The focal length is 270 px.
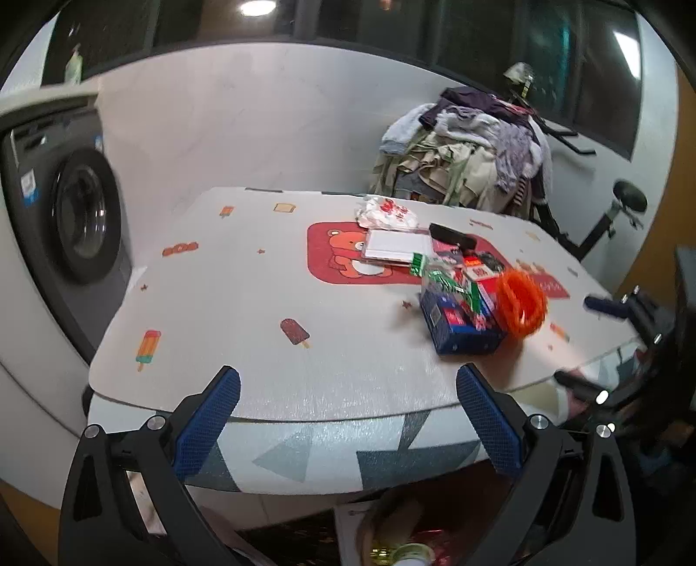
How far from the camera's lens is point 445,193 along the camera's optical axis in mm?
888

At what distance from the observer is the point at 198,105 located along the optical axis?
2.485 ft

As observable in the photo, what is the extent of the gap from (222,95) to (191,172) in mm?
358

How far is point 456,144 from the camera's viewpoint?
33.22 inches

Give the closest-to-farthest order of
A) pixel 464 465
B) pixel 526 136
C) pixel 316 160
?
pixel 464 465, pixel 526 136, pixel 316 160

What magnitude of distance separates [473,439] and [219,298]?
31.1cm

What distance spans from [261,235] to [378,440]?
1.126 feet

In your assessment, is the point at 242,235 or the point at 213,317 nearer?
the point at 213,317

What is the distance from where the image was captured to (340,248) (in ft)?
1.343

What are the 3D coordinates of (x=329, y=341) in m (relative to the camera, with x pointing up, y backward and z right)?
(-0.053, -0.269, -0.017)

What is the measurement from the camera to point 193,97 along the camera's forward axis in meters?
0.726

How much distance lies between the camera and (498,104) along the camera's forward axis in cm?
80.6

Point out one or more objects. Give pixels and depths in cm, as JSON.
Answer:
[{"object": "white table", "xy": [243, 278], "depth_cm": 32.5}]

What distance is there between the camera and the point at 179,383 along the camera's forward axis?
0.203m

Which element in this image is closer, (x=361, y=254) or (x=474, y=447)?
(x=474, y=447)

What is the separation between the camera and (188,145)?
84.9cm

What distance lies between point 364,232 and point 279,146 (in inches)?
32.62

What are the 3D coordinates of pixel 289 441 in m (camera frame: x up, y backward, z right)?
(-0.121, -0.187, -0.046)
